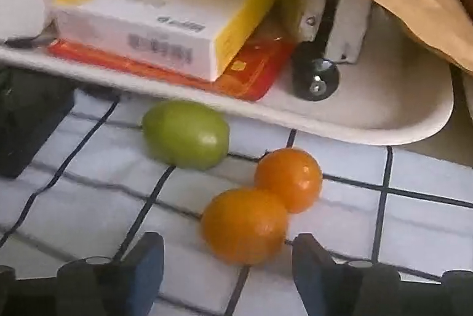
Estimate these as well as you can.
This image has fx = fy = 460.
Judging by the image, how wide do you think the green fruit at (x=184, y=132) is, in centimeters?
3.8 centimeters
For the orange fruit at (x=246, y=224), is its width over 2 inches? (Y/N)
N
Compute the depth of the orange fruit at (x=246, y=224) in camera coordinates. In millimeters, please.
158 millimeters
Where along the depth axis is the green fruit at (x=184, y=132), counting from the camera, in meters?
0.192 meters
